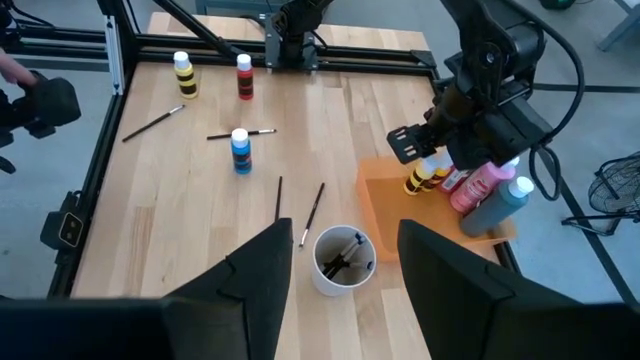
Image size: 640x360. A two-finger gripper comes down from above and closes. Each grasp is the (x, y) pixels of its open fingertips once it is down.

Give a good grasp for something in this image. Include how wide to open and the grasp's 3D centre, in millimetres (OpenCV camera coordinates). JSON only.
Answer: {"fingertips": [[225, 147], [256, 145]], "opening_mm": 53, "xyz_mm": [-135, -54, 569]}

